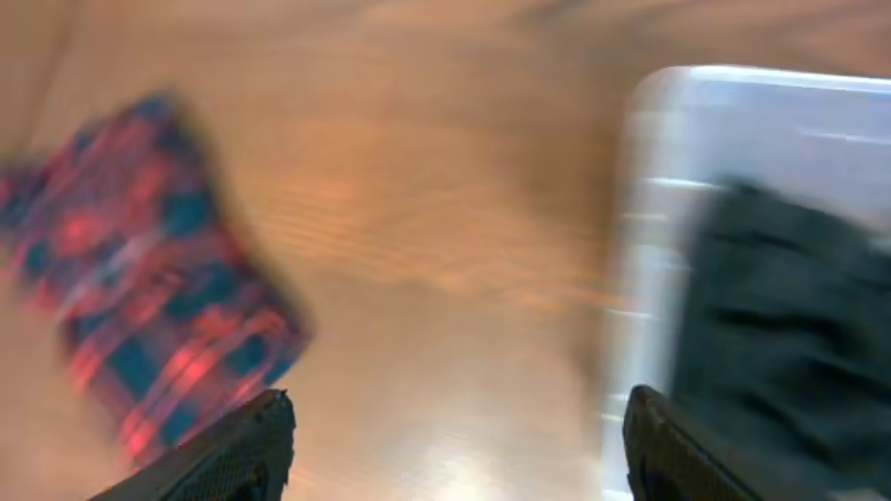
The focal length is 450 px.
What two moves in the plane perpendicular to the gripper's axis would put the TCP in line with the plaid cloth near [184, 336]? 8.6 inches left, 6.1 inches down
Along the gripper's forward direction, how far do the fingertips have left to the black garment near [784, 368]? 6.3 inches
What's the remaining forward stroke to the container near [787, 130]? 7.4 inches
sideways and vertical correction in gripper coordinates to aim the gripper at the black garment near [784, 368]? 8.7 inches right, 4.9 inches down
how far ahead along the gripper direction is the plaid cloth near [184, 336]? 9.1 inches
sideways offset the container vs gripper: 7.6 inches right
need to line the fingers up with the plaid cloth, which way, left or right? left
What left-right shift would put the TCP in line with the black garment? 8.7 inches right
